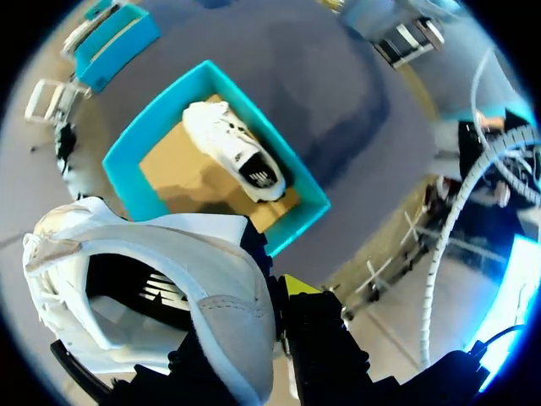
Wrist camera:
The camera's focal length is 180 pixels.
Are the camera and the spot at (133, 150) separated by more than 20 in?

No

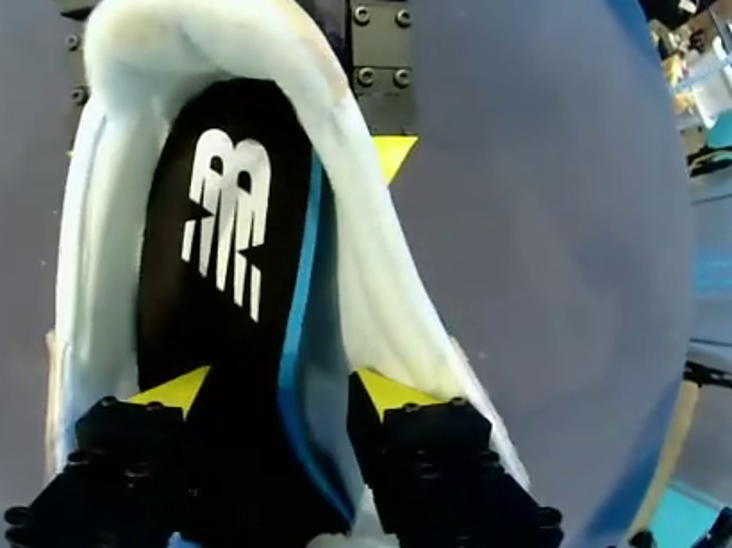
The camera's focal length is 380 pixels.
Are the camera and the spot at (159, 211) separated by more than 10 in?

No

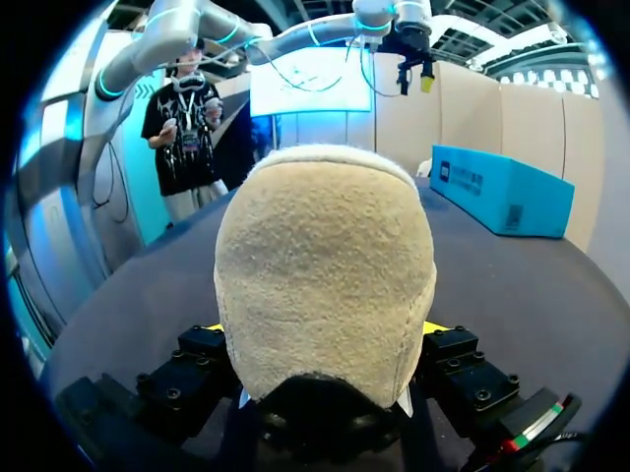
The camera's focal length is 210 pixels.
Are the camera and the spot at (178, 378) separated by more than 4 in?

No

